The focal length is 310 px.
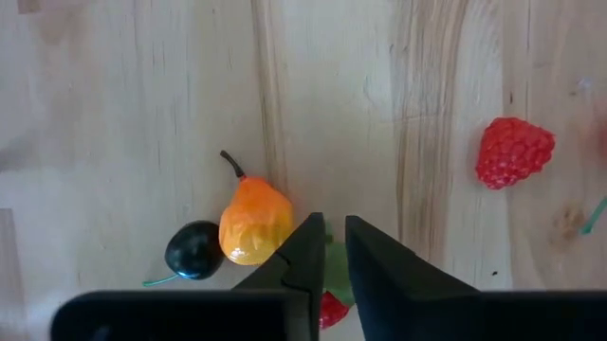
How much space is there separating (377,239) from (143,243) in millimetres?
121

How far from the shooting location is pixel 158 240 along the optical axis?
0.149m

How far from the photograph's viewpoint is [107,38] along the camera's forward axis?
5.63 inches

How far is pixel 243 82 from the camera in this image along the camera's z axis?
136mm

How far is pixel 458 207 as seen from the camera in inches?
5.06

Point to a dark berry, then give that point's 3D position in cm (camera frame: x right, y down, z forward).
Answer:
(194, 250), at (-4.6, 3.2, 12.6)

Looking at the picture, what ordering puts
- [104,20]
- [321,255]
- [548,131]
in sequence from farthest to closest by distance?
1. [104,20]
2. [548,131]
3. [321,255]

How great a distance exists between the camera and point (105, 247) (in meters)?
0.153

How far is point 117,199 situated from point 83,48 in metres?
0.074

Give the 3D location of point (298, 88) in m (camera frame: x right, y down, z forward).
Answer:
(-0.003, -0.037, 0.133)

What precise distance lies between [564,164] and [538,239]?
0.032 meters

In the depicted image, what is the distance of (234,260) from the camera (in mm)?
118

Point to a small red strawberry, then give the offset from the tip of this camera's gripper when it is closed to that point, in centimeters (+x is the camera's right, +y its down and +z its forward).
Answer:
[329,310], offset (-0.1, 3.3, 0.7)

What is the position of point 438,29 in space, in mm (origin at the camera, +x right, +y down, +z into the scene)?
(53, -58, 123)

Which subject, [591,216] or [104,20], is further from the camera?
[104,20]

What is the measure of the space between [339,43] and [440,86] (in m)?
0.046

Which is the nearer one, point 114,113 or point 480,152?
point 480,152

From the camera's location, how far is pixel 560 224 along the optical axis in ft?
0.406

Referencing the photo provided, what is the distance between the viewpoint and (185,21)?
13.7 cm
